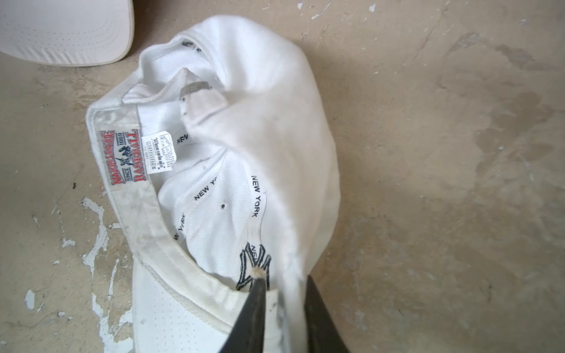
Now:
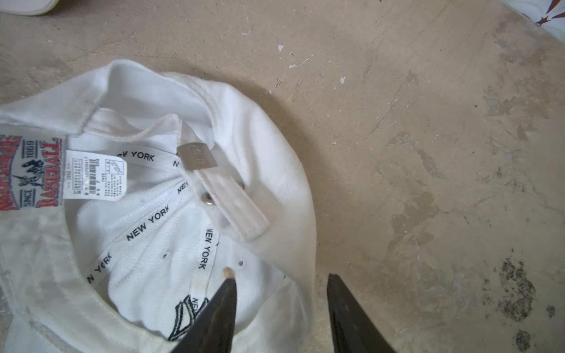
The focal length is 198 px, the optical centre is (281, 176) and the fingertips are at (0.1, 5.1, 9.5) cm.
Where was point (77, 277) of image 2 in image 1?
[166, 233]
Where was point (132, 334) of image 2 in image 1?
[206, 281]
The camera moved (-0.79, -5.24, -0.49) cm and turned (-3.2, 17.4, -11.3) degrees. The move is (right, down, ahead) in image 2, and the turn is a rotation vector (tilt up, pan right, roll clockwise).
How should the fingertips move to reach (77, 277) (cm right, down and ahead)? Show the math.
Same point in image 1: (166, 233)
Lens distortion: small
With the camera's turn undone = (166, 233) rotated by (3.2, -17.4, 11.3) degrees = (56, 199)
Disparity in y = 199 - 277 = -78 px
Pixels from centre = 199 - 176 = 23 px
Depth = (focal length * move down - pixels from centre * move ahead) / disparity = (198 * (-5.24) - 23 * (-0.49)) / (-78) = (-1037.52 - (-11.27)) / (-78) = -1026.25 / (-78) = 13.2 cm
Right of the camera: about -13.6 cm
Down from the camera: about 6.3 cm
Offset = (right, down, depth) - fingertips = (-13.6, 6.3, 13.2) - (0.1, 5.1, 9.5) = (-13.7, 1.2, 3.7) cm
Between the fingers? no
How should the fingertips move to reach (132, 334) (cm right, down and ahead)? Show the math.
Same point in image 1: (206, 281)
Lens distortion: small
With the camera's turn undone = (206, 281) rotated by (3.2, -17.4, 11.3) degrees = (106, 261)
Disparity in y = 261 - 334 = -73 px
Pixels from centre = 261 - 176 = 85 px
Depth = (focal length * move down - pixels from centre * move ahead) / disparity = (198 * (-5.24) - 85 * (-0.49)) / (-73) = (-1037.52 - (-41.65)) / (-73) = -995.87 / (-73) = 13.6 cm
Right of the camera: about -10.2 cm
Down from the camera: about 10.1 cm
Offset = (right, down, depth) - fingertips = (-10.2, 10.1, 13.6) - (0.1, 5.1, 9.5) = (-10.3, 5.0, 4.1) cm
Between the fingers? no
